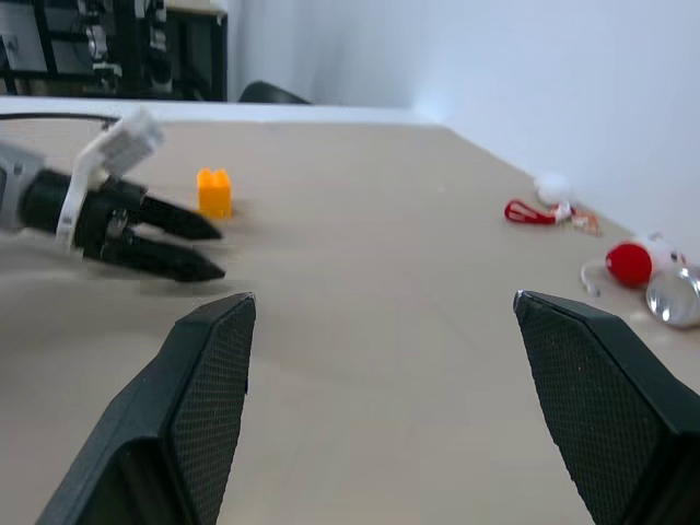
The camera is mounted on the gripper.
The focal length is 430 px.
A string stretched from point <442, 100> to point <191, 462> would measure 909 millimetres.
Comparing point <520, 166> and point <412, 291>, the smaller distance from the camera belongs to point <412, 291>.
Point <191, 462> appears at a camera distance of 63 millimetres.
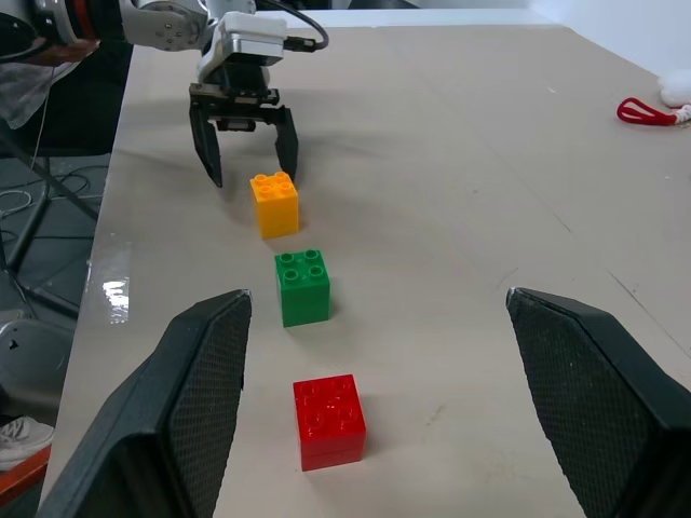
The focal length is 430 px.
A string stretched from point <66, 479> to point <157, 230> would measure 301 millimetres.
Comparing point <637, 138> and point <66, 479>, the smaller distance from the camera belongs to point <66, 479>.
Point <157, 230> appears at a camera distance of 330 millimetres.
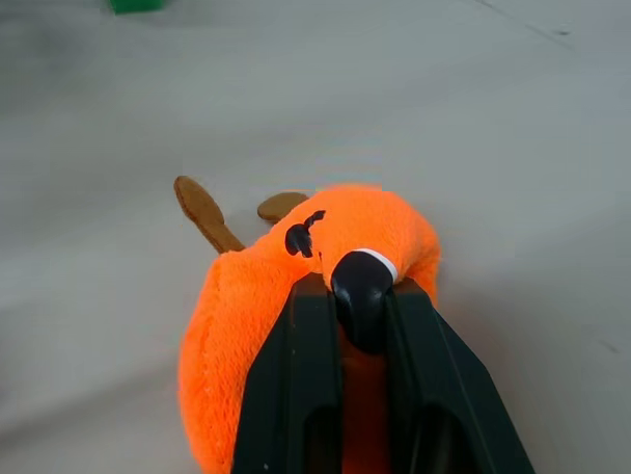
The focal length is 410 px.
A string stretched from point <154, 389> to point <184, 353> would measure 21 millimetres.
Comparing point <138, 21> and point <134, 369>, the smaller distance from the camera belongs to point <134, 369>.
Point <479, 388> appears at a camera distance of 63 millimetres.
